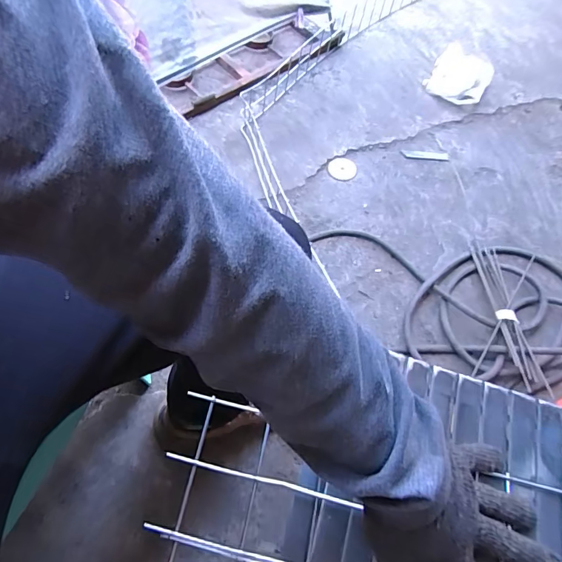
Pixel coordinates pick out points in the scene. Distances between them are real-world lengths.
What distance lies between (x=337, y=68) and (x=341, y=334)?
1.246 m

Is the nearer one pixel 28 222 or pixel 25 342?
pixel 28 222

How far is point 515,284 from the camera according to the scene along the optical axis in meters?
0.945

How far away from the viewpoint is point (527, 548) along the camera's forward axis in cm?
36.3

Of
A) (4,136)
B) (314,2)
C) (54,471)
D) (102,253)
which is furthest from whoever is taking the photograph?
(314,2)

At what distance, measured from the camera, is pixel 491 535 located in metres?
0.355

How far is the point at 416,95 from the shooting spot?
1.245 m

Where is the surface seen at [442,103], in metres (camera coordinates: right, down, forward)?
(0.460, -0.513, 1.220)

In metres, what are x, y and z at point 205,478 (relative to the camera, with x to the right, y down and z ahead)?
(-0.134, 0.342, 0.741)

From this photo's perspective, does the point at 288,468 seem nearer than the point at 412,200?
Yes

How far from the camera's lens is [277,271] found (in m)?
0.178

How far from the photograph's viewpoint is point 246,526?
27.75 inches

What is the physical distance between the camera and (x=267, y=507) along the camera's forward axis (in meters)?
0.719

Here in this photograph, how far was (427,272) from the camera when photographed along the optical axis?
95.3 centimetres

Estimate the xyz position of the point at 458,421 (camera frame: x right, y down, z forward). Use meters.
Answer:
(0.170, 0.134, 0.426)

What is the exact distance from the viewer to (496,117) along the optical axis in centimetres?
122.7

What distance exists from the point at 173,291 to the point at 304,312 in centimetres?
5.9

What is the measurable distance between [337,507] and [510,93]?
4.363 ft

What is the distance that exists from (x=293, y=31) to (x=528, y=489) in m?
1.296

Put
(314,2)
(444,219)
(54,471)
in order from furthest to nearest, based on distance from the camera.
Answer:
(314,2), (444,219), (54,471)

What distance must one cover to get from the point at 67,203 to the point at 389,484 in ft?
0.750

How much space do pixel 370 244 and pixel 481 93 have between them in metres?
0.620

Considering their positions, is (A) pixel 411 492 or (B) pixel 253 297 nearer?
(B) pixel 253 297
